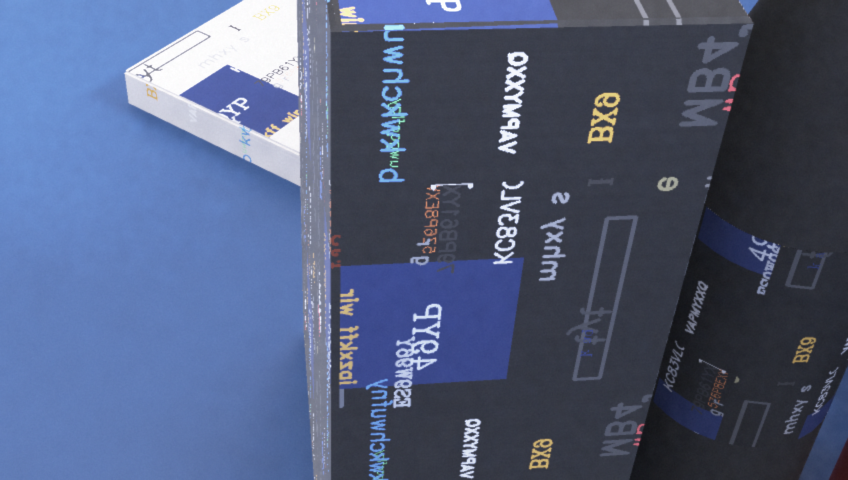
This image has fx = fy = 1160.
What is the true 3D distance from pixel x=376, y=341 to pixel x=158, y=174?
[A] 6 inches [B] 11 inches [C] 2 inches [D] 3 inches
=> B
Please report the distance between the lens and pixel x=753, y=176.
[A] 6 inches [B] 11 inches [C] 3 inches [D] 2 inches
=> B
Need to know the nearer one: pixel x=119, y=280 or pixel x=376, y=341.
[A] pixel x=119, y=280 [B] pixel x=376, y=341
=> B
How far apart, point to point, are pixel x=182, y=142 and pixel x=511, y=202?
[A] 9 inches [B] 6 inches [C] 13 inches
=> C
